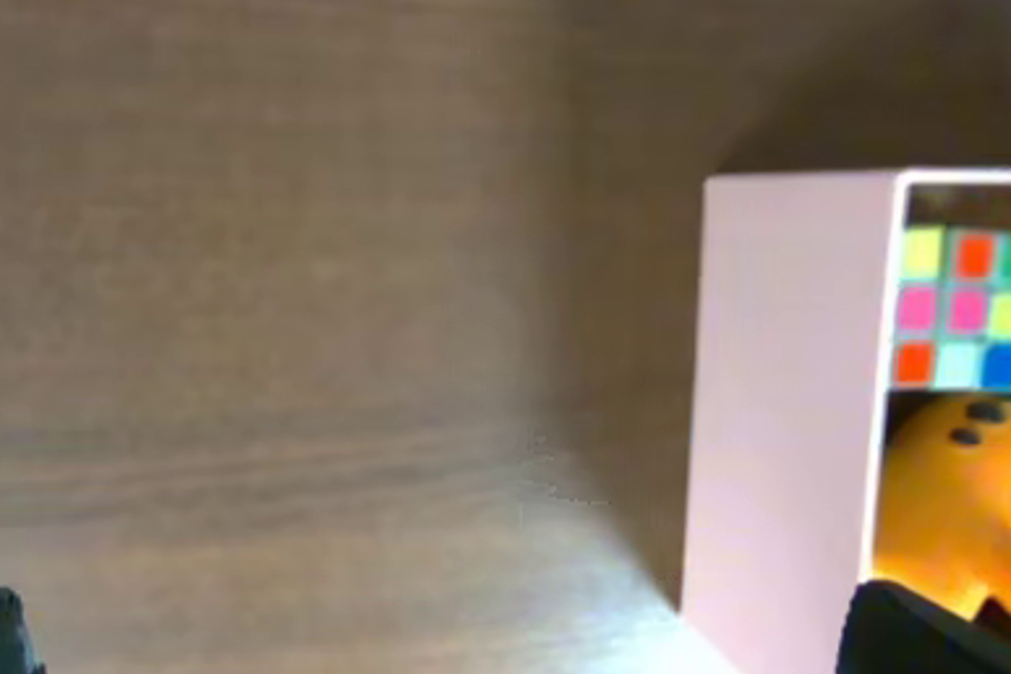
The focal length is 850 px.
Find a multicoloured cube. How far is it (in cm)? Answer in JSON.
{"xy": [986, 280], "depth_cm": 29.9}
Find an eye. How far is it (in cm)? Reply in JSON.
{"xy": [986, 411], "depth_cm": 32.0}
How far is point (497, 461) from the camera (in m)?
0.331
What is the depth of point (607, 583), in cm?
35.0
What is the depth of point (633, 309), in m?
0.334
